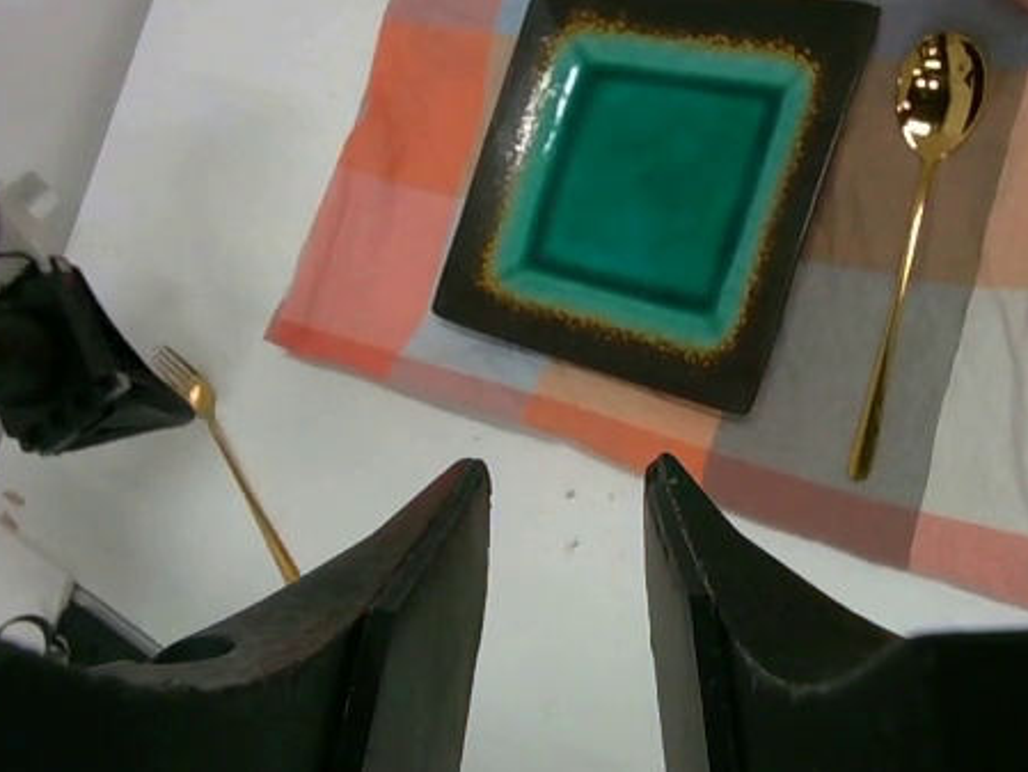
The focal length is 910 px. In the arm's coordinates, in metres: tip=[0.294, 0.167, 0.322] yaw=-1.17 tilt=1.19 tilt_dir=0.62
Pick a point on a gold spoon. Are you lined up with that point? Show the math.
Gold spoon: pixel (942, 76)
Spot straight below the gripper: (901, 542)
Error right in the image ~ 0.042 m
Error up in the image ~ 0.202 m
Image right, in the arm's axes = (cos(yaw), sin(yaw)) = (cos(-1.17), sin(-1.17)) = (0.390, -0.921)
Image up, in the arm's axes = (-sin(yaw), cos(yaw)) = (0.921, 0.390)
Move = error right * image right + error up * image up = 0.042 * (0.390, -0.921) + 0.202 * (0.921, 0.390) = (0.202, 0.040) m
Target = tip + move = (0.294, 0.167) + (0.202, 0.040) = (0.496, 0.207) m
Distance to move = sqrt(0.202**2 + 0.040**2) = 0.206 m
Lined up (within 0.02 m)? 0.206 >= 0.02, so no
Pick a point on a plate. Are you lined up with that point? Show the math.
Plate: pixel (667, 122)
Spot straight below the gripper: (901, 542)
Error right in the image ~ -0.098 m
Error up in the image ~ 0.223 m
Image right, in the arm's axes = (cos(yaw), sin(yaw)) = (cos(-1.17), sin(-1.17)) = (0.390, -0.921)
Image up, in the arm's axes = (-sin(yaw), cos(yaw)) = (0.921, 0.390)
Move = error right * image right + error up * image up = -0.098 * (0.390, -0.921) + 0.223 * (0.921, 0.390) = (0.167, 0.177) m
Target = tip + move = (0.294, 0.167) + (0.167, 0.177) = (0.461, 0.344) m
Distance to move = sqrt(0.167**2 + 0.177**2) = 0.243 m
Lined up (within 0.02 m)? 0.243 >= 0.02, so no
